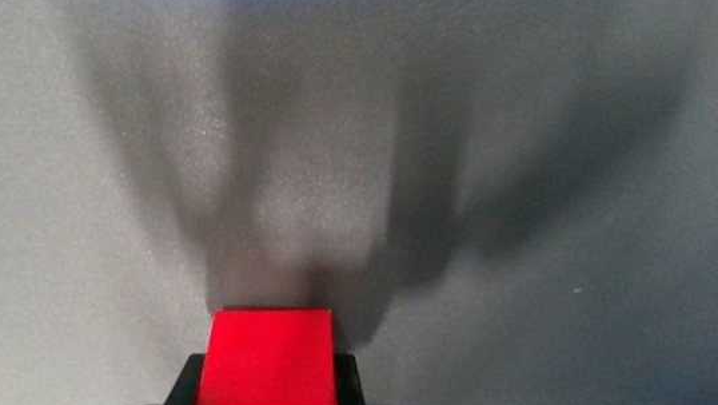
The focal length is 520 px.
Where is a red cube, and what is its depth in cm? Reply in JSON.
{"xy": [266, 404], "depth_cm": 12.8}
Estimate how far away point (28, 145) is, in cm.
13.1
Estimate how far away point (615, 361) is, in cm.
16.8
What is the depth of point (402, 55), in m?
0.12
